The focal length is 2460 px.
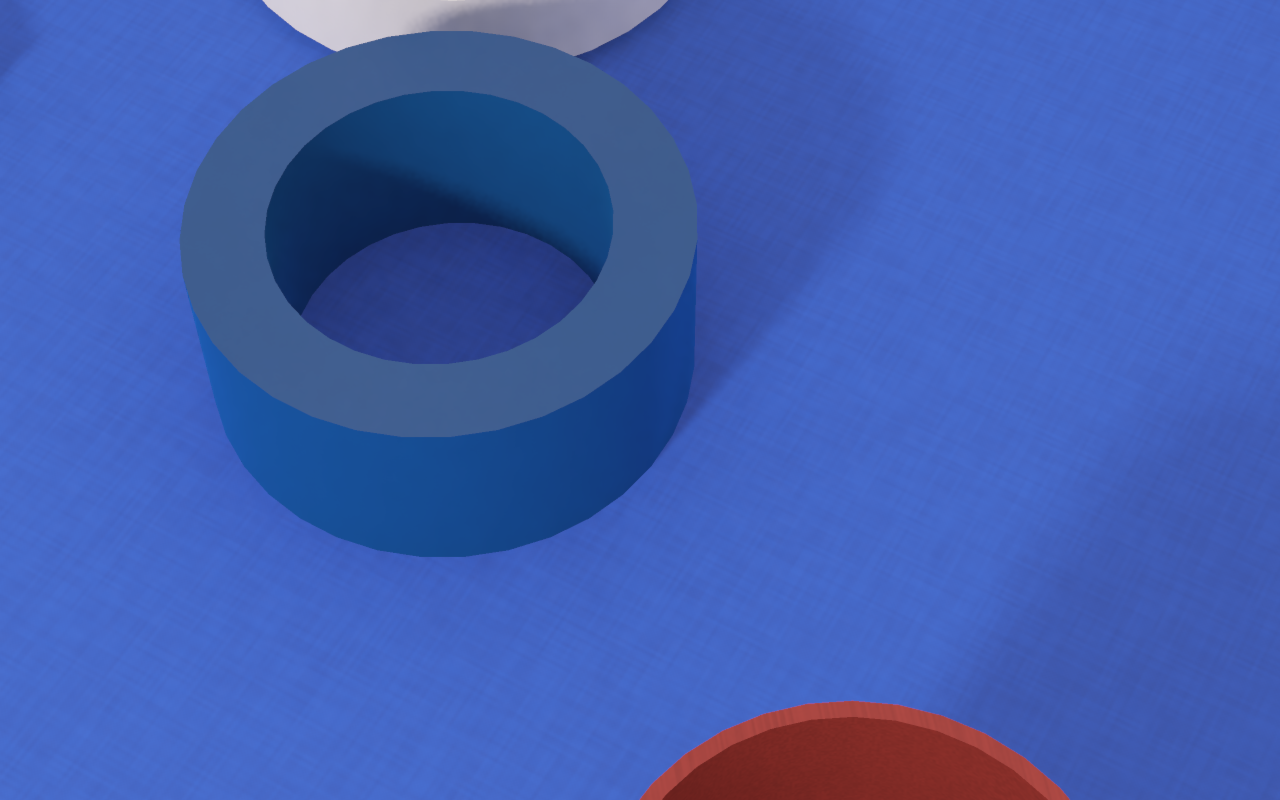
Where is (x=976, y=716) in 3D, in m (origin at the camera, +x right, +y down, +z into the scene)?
(0.071, 0.067, 0.521)

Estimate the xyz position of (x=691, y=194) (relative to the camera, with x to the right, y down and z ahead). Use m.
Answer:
(0.011, -0.045, 0.540)

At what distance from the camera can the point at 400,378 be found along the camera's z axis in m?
0.513

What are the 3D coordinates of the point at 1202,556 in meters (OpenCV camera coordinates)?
(0.124, 0.035, 0.543)

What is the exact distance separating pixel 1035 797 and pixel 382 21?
288 millimetres

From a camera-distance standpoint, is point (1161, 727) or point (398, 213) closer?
point (1161, 727)

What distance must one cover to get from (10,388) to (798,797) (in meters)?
0.237

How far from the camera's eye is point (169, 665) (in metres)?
0.529

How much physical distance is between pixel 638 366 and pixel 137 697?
128 millimetres

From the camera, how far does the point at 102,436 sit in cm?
56.2

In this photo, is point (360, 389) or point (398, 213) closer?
point (360, 389)

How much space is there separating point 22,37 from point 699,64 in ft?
0.571

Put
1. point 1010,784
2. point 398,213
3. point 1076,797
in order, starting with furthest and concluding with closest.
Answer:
point 398,213 > point 1076,797 > point 1010,784

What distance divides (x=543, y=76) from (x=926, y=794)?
8.27 inches

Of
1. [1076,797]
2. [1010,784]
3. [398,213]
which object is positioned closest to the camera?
[1010,784]

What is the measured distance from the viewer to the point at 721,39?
0.631 meters

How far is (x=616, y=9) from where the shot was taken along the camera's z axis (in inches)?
24.31

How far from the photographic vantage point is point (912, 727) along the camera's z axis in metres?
0.408

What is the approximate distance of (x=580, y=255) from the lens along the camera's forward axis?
58.5 centimetres

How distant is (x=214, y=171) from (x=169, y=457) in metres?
0.067

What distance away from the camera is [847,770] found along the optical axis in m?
0.421

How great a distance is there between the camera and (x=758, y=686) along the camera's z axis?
525 mm
